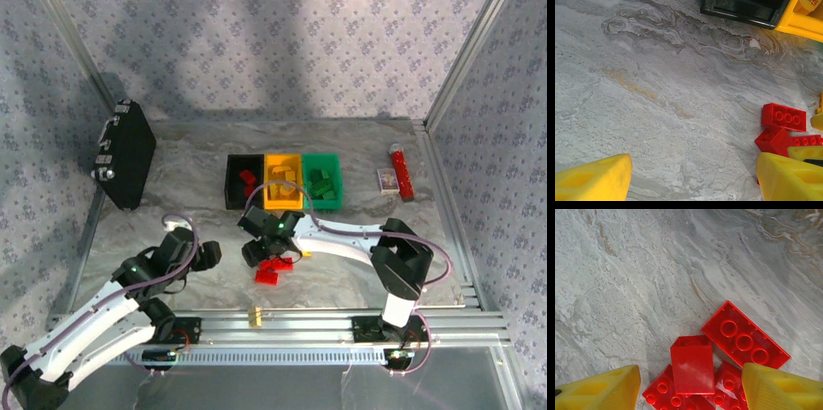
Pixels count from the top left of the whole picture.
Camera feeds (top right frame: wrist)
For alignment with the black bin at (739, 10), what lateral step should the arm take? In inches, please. right by 2.5 in
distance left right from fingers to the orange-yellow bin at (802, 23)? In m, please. right by 0.169 m
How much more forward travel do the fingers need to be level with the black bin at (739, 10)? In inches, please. 7.5 in
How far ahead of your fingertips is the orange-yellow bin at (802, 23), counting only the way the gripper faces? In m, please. 0.213 m
